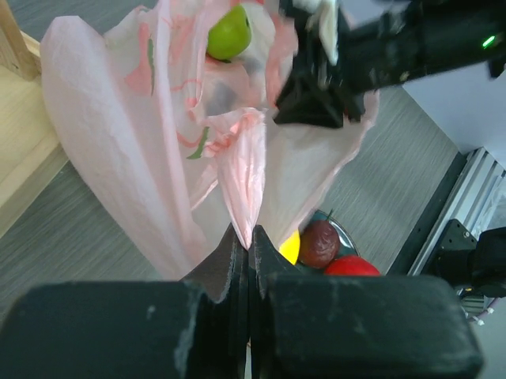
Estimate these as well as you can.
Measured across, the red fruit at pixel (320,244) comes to 6 centimeters.
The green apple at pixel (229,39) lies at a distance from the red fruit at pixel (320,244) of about 31 centimeters.
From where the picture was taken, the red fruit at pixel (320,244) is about 41 centimeters away.
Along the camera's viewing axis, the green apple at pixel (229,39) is 43 centimeters out.
